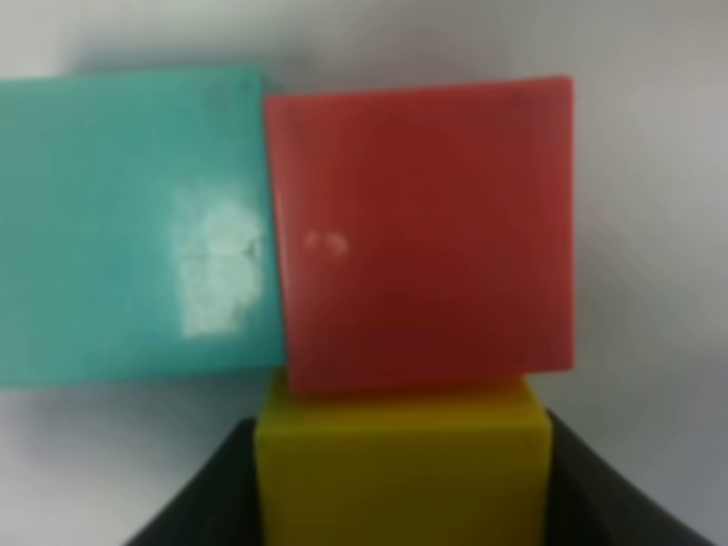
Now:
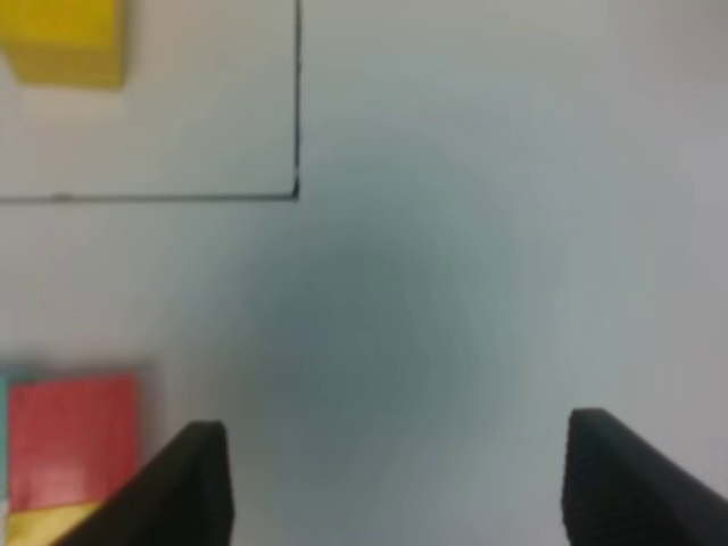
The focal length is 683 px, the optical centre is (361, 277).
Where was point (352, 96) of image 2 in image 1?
out of view
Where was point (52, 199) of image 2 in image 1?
out of view
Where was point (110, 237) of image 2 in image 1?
out of view
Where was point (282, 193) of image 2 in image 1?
out of view
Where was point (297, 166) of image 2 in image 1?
out of view
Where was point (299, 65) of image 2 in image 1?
out of view
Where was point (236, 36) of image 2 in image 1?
out of view
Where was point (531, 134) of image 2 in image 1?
out of view
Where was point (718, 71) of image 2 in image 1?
out of view
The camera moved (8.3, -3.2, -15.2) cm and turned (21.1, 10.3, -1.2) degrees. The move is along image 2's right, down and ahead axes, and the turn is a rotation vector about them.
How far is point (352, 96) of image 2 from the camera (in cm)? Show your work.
Same point in image 1: out of view, so can't triangulate
Depth ≈ 27.9 cm
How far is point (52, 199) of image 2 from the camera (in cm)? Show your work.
Same point in image 1: out of view, so can't triangulate
Depth ≈ 25.2 cm
